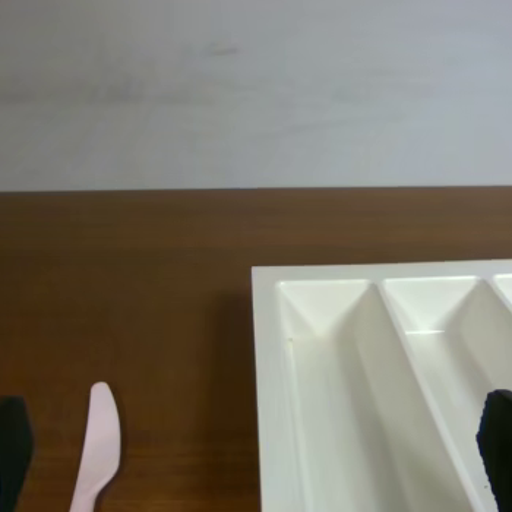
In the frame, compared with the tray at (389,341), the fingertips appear lower.
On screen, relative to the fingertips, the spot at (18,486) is lower.
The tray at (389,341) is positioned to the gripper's right.
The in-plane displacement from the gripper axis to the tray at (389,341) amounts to 87 mm to the right and 121 mm down.
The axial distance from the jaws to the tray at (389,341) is 185 mm.
